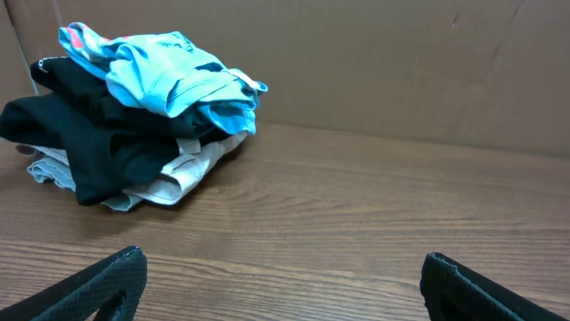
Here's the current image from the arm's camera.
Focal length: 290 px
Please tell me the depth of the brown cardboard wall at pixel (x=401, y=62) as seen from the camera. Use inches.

21.4 in.

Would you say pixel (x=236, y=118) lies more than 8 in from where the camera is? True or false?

True.

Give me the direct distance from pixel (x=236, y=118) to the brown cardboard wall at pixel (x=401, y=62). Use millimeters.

359 mm.

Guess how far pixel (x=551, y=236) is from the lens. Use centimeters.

39.2 cm.

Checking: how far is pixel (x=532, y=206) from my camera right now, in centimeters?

45.2 cm.

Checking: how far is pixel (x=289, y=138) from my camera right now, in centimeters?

56.5 cm.

